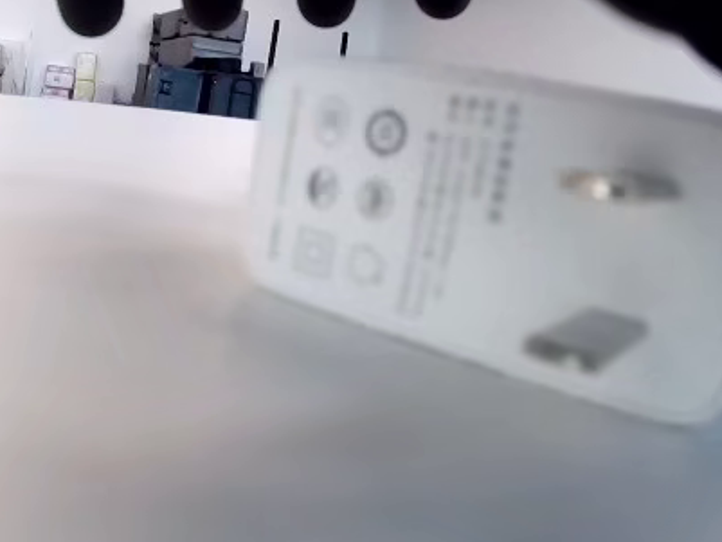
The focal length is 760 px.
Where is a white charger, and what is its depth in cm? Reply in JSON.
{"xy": [506, 233], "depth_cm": 6.2}
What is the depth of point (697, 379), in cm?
5.2
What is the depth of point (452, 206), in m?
0.066
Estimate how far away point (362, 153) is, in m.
0.072
